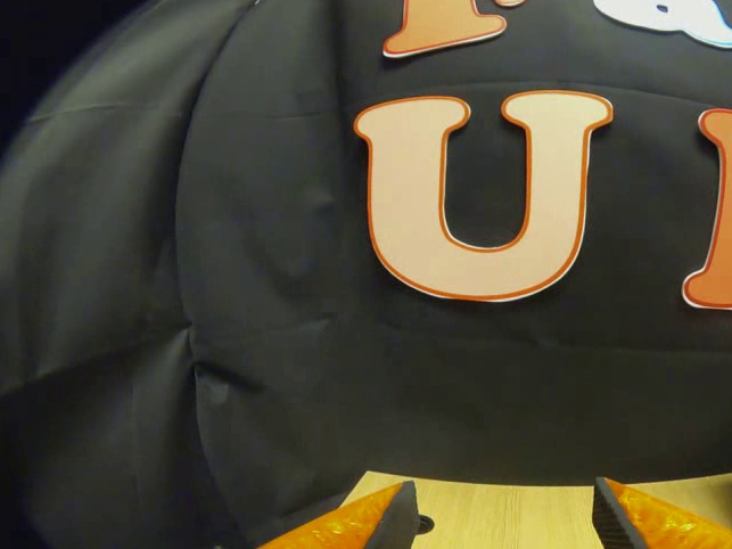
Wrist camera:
The picture puts pixel [468, 119] at a depth of 418 mm.
Relative to the camera, pixel [731, 435] sits at a depth of 296 mm.
The picture puts pixel [371, 98] at a depth of 483 mm.
